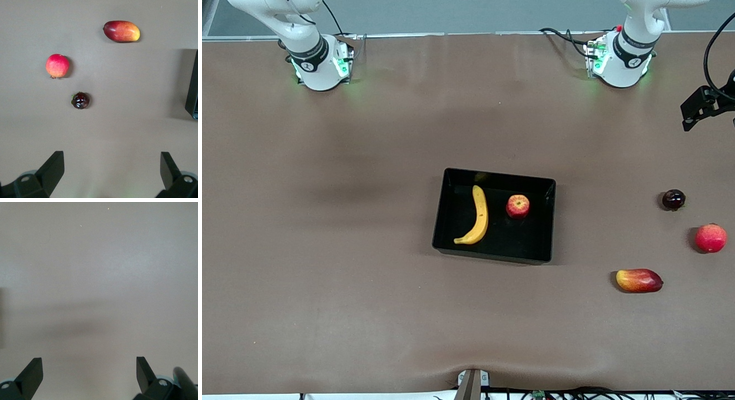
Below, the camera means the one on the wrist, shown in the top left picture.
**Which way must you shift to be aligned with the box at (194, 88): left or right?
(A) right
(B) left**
(A)

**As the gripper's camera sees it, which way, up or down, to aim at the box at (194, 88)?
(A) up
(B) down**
(A)

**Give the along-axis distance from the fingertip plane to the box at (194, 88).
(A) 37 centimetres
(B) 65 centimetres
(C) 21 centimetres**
(A)

